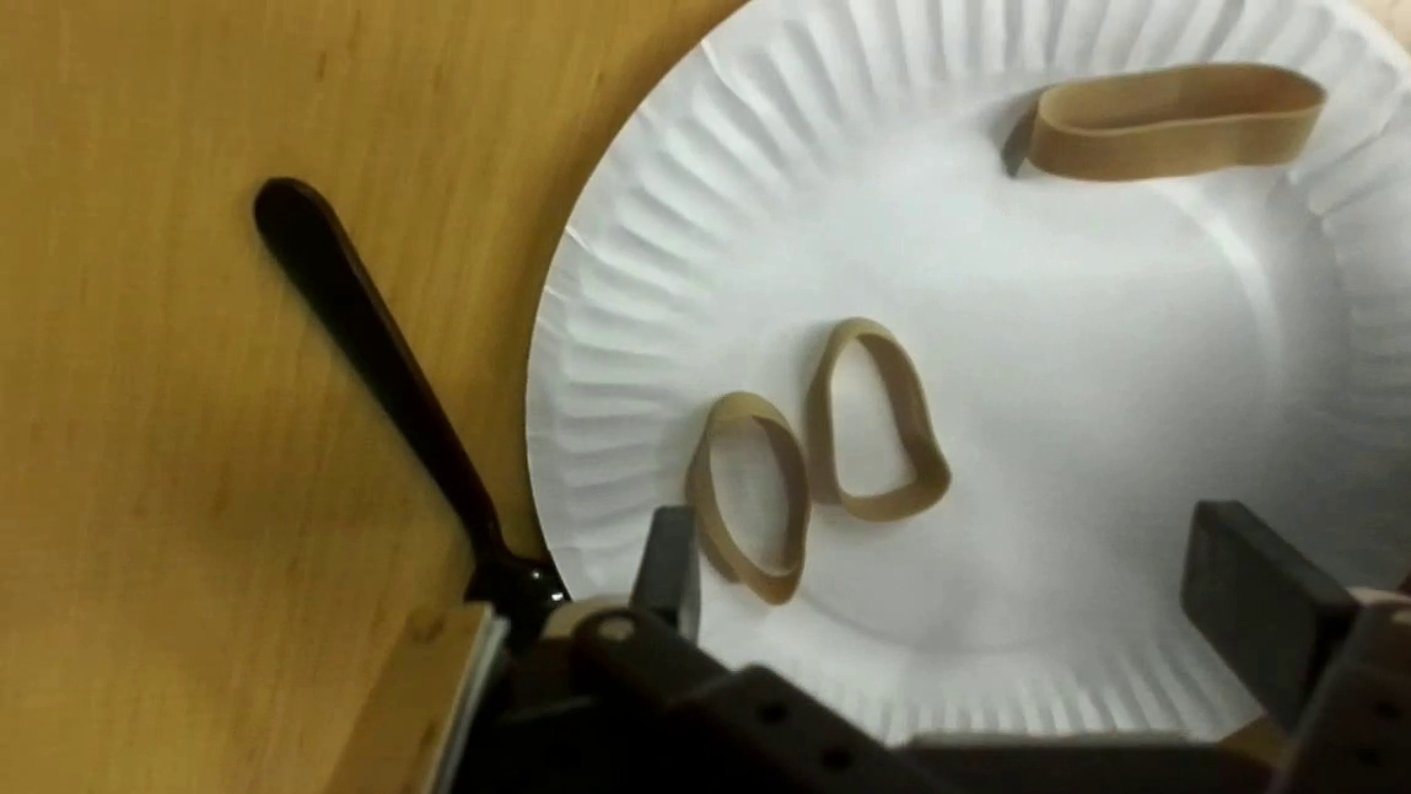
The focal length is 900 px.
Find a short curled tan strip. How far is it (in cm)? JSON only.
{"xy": [1204, 118], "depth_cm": 19.5}
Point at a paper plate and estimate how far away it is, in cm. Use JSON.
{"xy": [1208, 336], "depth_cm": 21.9}
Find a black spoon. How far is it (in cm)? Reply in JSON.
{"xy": [516, 581], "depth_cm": 23.2}
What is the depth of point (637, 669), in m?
0.102
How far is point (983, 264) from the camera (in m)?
0.211
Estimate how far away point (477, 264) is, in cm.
20.7
